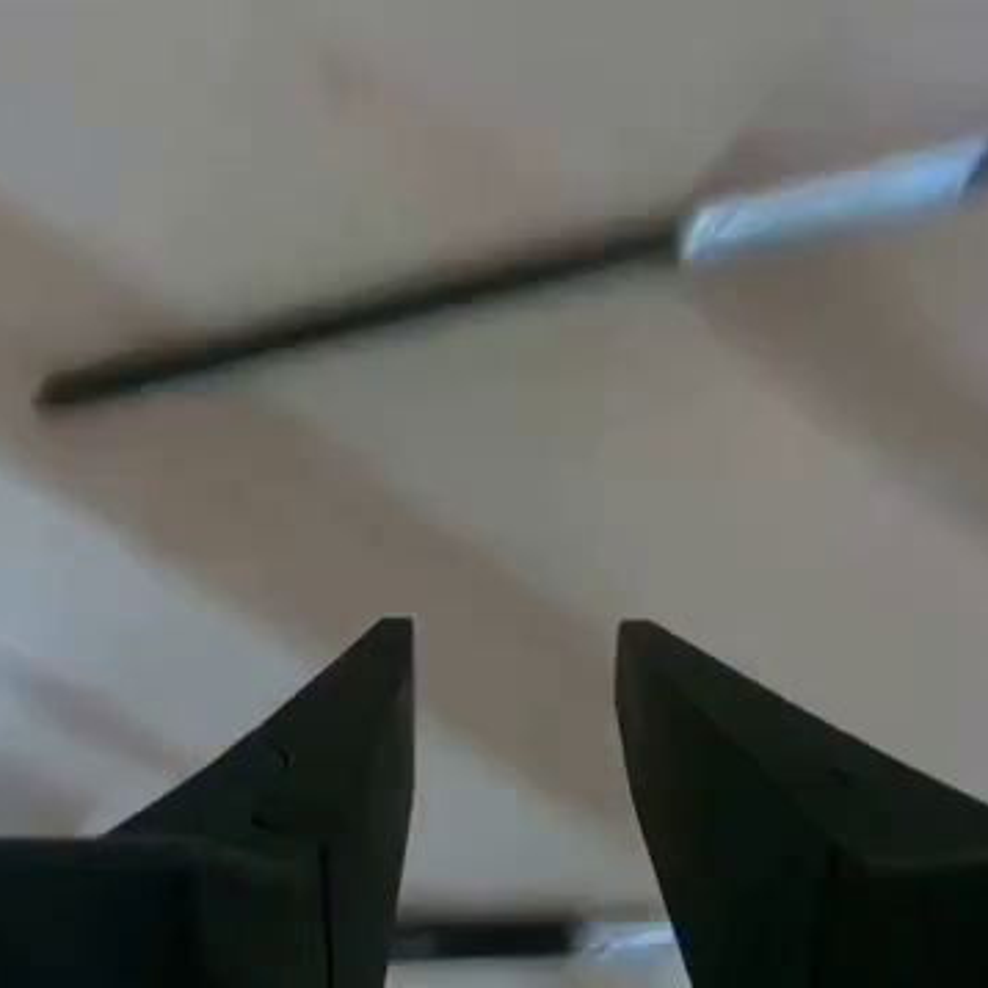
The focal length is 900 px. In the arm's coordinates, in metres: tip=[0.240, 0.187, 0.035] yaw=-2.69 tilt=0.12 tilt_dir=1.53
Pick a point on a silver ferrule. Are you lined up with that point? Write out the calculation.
Silver ferrule: at (826, 205)
Spot straight below the gripper: (510, 478)
Error right in the image ≈ 0.045 m
Error up in the image ≈ 0.044 m
Image right, in the arm's axes = (cos(yaw), sin(yaw)) = (cos(-2.69), sin(-2.69)) = (-0.900, -0.436)
Image up, in the arm's axes = (-sin(yaw), cos(yaw)) = (0.436, -0.900)
Move = error right * image right + error up * image up = 0.045 * (-0.900, -0.436) + 0.044 * (0.436, -0.900) = (-0.021, -0.059) m
Target = tip + move = (0.240, 0.187) + (-0.021, -0.059) = (0.219, 0.128) m
Distance to move = sqrt((-0.021)^2 + (-0.059)^2) = 0.063 m
Lined up (within 0.02 m)? 0.063 >= 0.02, so no
